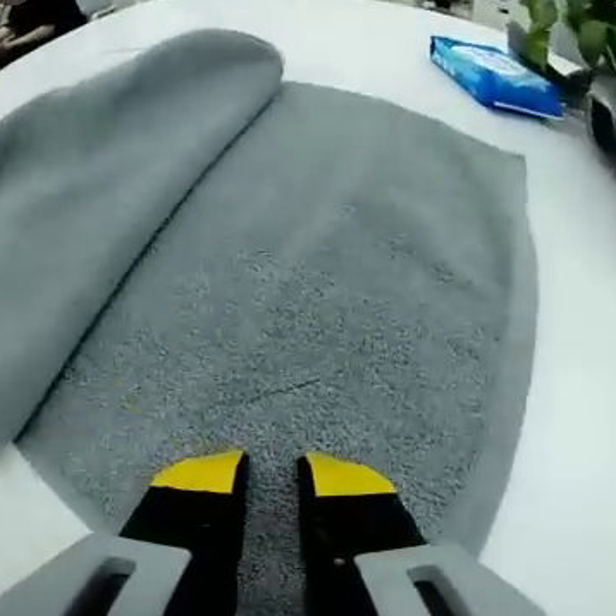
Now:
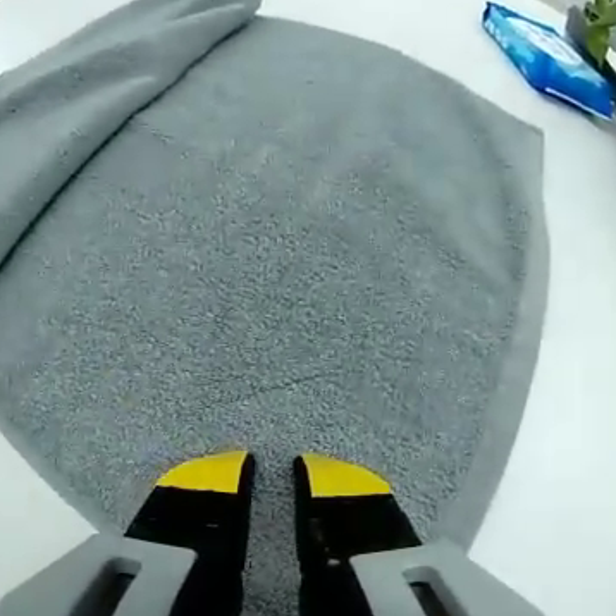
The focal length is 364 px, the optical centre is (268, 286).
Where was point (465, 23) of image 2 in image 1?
[413, 58]
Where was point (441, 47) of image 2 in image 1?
[392, 85]
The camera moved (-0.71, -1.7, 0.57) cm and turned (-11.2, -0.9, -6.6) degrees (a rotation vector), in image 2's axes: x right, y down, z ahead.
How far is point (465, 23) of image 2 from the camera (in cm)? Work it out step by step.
Match in image 1: (413, 58)
Lens distortion: too large to triangulate
Estimated depth ≈ 28.8 cm
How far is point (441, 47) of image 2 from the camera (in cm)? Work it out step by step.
Match in image 1: (392, 85)
Lens distortion: too large to triangulate
Estimated depth ≈ 24.8 cm
